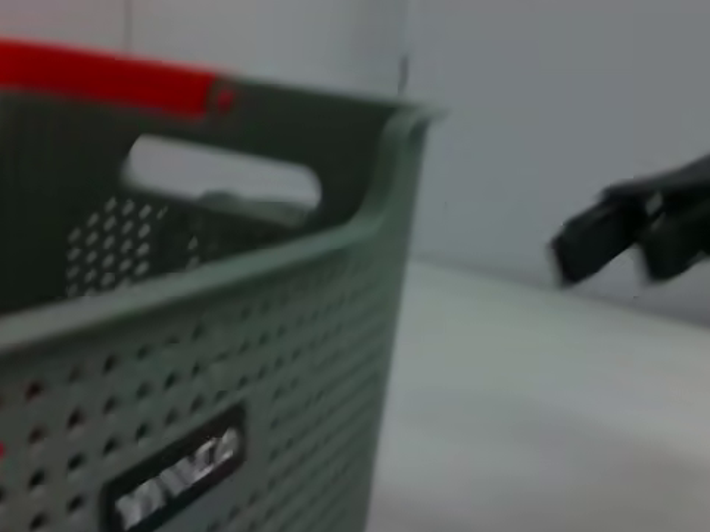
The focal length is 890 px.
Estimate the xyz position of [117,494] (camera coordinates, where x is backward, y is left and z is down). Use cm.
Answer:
(-20.8, 5.5, 5.3)

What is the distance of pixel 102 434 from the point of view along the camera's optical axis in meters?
0.200

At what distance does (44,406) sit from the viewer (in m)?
0.183

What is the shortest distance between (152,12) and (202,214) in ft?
0.598

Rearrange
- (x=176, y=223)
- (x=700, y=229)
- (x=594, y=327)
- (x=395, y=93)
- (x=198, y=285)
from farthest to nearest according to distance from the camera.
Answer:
(x=395, y=93)
(x=594, y=327)
(x=176, y=223)
(x=700, y=229)
(x=198, y=285)

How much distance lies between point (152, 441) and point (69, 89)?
0.941ft

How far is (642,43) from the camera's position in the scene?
79.6cm

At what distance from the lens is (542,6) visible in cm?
82.2

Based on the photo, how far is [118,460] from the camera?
0.207m

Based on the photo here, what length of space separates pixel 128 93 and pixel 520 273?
52.5cm

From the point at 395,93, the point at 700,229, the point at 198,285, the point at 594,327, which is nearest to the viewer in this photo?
the point at 198,285

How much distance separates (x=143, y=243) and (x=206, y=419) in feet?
0.764

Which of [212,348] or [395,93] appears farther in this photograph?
[395,93]

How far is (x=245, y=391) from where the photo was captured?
0.250 meters

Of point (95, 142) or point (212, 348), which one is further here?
point (95, 142)

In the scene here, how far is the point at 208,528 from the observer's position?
0.811 ft

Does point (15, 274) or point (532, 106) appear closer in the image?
point (15, 274)

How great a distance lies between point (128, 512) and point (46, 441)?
37mm

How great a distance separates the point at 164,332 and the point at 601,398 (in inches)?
17.65

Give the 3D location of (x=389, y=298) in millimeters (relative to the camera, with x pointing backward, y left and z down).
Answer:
(-343, -13, 12)

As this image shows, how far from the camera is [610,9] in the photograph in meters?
0.800

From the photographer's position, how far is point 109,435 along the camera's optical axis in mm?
203

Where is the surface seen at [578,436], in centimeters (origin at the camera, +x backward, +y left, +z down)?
(-53.4, -13.2, 10.1)
